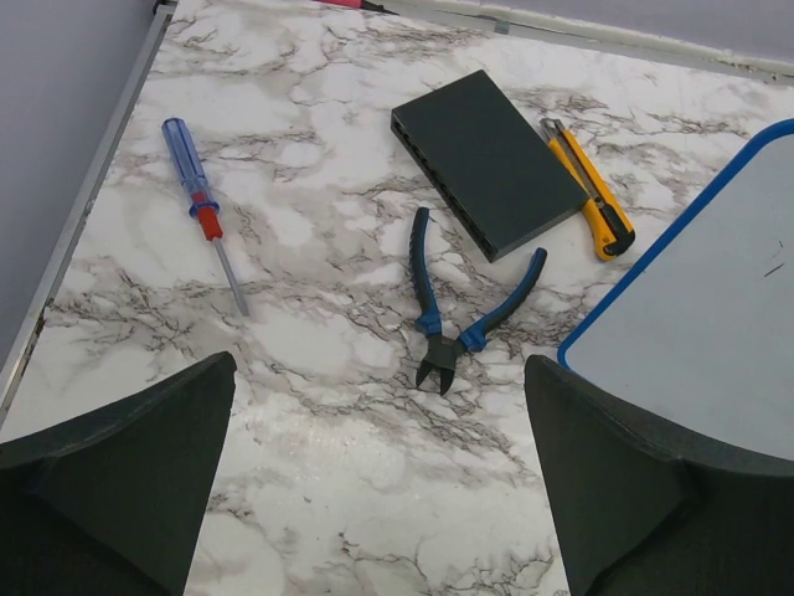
- Let me know the depth of the black box @ (484,158). (Unit: cm) Roughly is fine. Digits only.
= 41
- Let me know the depth of the blue screwdriver @ (202,210). (Unit: cm) Roughly is fine. Digits only.
= 38
- Let me know the depth of the yellow utility knife @ (613,232). (Unit: cm) Roughly is fine. Digits only.
= 41
- How far must I translate sideways so my jaws align with the black box @ (484,158) (cm)? Roughly is fine.
= right 8
- What lateral offset separates the blue screwdriver @ (202,210) from the gripper's fingertips (cm)? Roughly is fine.
= left 15
